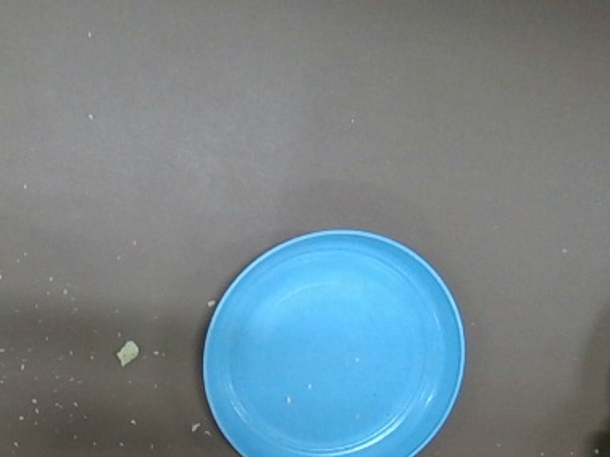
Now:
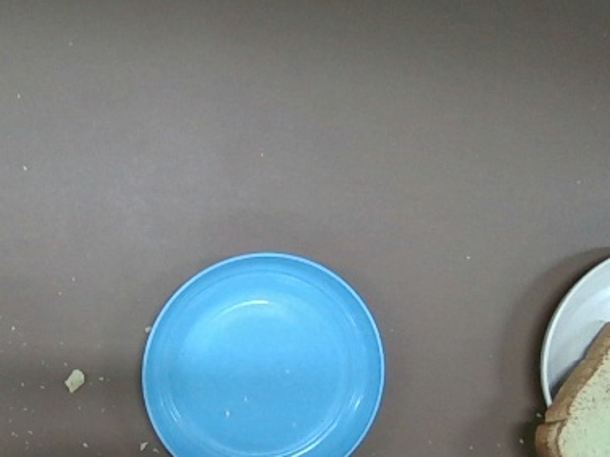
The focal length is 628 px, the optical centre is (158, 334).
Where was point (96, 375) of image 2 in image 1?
[150, 348]
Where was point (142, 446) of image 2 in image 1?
[194, 427]
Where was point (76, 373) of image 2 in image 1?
[130, 345]
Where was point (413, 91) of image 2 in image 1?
[528, 59]
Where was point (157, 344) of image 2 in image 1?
[221, 321]
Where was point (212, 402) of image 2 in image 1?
[273, 387]
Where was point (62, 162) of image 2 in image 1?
[131, 112]
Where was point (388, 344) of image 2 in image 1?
[467, 338]
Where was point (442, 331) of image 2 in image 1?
[527, 329]
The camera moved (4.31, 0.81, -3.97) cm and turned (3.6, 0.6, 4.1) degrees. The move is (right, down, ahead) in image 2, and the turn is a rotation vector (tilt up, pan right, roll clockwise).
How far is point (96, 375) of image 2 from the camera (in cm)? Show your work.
Match in image 1: (150, 348)
Lens distortion: small
Without the rotation = (150, 348) rotated by (-3.6, -0.6, -4.1) degrees = (146, 388)
Parallax in x = 146 - 96 = 50 px
Pixels from centre = 146 - 158 = -12 px
Depth = (focal length * move right - pixels from centre * move ahead) / parallax = (628 * 4.31 - (-12) * (-3.97)) / 50 = (2706.68 - 47.64) / 50 = 2659.04 / 50 = 53.2 cm
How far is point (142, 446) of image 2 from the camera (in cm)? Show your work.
Match in image 1: (194, 427)
Lens distortion: small
Without the rotation = (194, 427) rotated by (-3.6, -0.6, -4.1) degrees = (196, 465)
Parallax in x = 196 - 142 = 54 px
Pixels from centre = 196 - 158 = 38 px
Depth = (focal length * move right - pixels from centre * move ahead) / parallax = (628 * 4.31 - 38 * (-3.97)) / 54 = (2706.68 - (-150.86)) / 54 = 2857.54 / 54 = 52.9 cm
